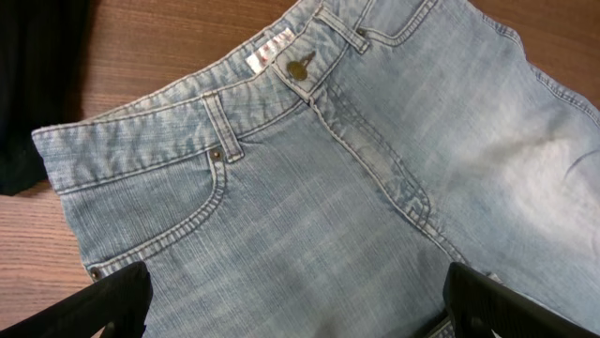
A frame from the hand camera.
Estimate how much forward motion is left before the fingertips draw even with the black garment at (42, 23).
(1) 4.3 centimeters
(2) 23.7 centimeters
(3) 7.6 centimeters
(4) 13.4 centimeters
4
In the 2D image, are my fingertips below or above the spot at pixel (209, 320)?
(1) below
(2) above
2
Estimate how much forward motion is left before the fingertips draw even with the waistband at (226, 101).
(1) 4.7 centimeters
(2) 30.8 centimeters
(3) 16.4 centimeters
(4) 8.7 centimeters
3
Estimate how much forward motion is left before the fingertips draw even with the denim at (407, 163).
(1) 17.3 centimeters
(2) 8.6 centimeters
1
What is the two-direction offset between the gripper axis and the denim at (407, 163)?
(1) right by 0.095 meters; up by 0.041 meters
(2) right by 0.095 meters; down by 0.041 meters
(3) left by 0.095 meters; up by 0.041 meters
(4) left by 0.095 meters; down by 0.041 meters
2
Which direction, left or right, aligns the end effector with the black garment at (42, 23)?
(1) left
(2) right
1
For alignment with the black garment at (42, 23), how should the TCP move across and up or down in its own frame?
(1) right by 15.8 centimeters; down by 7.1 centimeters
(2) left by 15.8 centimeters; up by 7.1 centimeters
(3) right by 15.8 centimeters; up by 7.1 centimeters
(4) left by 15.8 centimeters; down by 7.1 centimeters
2
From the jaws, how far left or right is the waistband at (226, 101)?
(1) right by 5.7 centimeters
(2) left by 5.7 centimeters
2
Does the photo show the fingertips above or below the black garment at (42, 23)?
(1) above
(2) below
2
